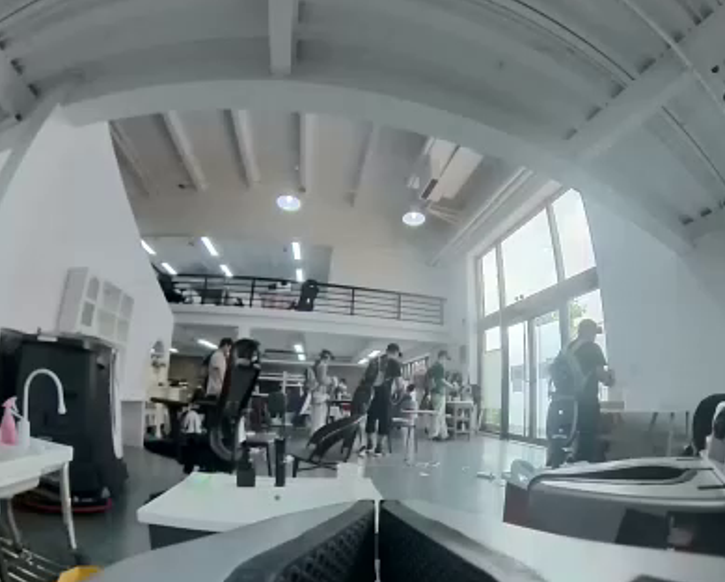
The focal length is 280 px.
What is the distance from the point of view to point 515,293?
5123mm

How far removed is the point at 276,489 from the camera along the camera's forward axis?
78.4 centimetres

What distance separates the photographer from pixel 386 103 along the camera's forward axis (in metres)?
1.50

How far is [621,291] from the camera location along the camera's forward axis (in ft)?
8.46

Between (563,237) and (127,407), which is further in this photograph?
(563,237)

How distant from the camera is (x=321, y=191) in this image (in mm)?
7150

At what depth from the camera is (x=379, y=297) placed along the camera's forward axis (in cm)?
699.9

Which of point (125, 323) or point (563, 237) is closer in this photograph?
point (125, 323)

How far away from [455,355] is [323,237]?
432.3 cm

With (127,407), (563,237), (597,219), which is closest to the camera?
(127,407)

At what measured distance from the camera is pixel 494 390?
16.806 feet

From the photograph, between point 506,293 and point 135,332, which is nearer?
point 135,332

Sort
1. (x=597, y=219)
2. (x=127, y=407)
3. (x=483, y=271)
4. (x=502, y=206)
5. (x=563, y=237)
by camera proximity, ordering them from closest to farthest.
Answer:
(x=127, y=407), (x=597, y=219), (x=563, y=237), (x=502, y=206), (x=483, y=271)

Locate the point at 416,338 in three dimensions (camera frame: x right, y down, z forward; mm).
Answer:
(1295, 1112, 6573)

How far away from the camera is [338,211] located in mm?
7284

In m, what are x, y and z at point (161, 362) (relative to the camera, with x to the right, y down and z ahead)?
(-3.230, 0.984, 3.873)

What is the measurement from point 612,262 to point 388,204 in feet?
17.14

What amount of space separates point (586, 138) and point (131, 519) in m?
3.59

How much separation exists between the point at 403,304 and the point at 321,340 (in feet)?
7.27

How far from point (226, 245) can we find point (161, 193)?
2.25 meters

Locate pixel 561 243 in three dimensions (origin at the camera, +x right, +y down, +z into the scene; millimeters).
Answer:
(3191, -919, 4076)

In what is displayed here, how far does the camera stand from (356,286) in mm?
7062

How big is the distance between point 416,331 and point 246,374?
17.587 ft
